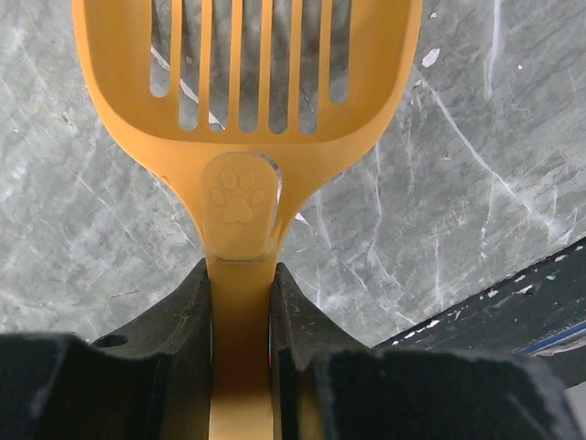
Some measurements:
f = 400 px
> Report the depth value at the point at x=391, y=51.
0.133 m
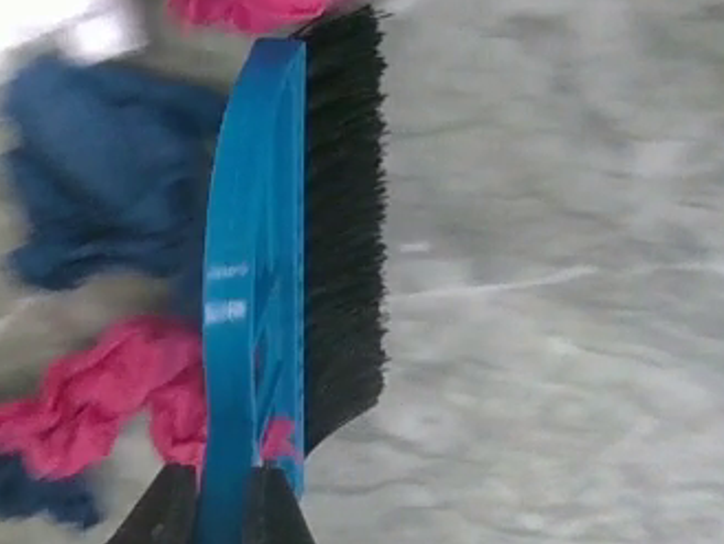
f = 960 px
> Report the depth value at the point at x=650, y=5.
0.208 m
